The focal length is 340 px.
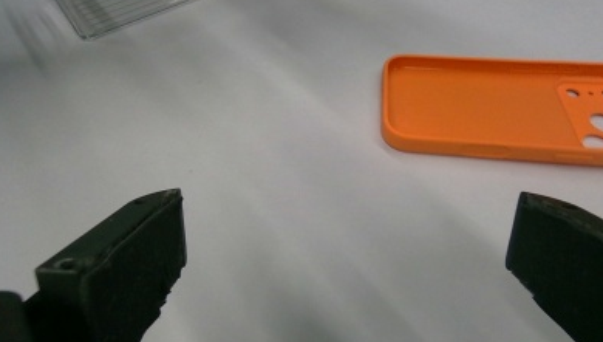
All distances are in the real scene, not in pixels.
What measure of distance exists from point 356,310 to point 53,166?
0.180 meters

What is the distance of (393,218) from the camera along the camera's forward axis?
0.157m

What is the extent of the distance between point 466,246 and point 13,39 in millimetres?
349

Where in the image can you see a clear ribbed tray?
(124, 6)

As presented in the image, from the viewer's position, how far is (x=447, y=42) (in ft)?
0.781

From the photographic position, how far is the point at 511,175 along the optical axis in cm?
16.8

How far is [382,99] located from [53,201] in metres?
0.186

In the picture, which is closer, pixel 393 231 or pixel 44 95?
pixel 393 231

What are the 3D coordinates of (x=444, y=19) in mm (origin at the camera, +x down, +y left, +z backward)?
(-117, -111, -256)

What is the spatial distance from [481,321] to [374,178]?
0.077m

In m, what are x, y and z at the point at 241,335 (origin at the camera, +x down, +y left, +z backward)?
(0.065, 0.023, -0.132)

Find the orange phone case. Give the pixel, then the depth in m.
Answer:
(511, 110), 0.192 m

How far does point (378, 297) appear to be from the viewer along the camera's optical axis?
0.448ft

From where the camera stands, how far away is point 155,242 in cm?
7.4

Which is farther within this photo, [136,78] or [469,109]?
[136,78]

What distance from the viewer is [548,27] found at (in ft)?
0.800

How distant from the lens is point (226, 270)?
14.8cm

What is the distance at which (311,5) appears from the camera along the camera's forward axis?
0.916 feet

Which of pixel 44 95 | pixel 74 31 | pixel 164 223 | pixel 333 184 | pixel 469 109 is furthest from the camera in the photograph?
pixel 74 31
